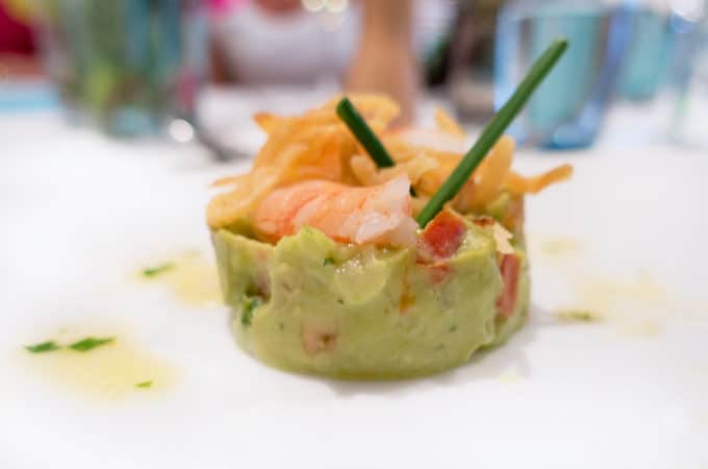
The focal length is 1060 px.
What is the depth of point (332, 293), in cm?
24.2
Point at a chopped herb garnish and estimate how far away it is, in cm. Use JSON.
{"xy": [494, 131], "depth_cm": 25.3}
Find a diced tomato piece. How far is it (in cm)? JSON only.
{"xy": [508, 285], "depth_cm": 26.1}
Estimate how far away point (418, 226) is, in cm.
24.5
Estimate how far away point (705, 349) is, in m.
0.26
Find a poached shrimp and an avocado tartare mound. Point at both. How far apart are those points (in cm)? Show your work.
Poached shrimp: at (340, 212), depth ≈ 24.6 cm
Avocado tartare mound: at (370, 249), depth ≈ 24.1 cm
Offset across the image ≈ 1.1 cm
Depth offset = 24.6 - 24.1 = 0.5 cm
Straight-line distance = √(offset across the image² + depth offset²) = √(1.1² + 0.5²) = 1.2 cm
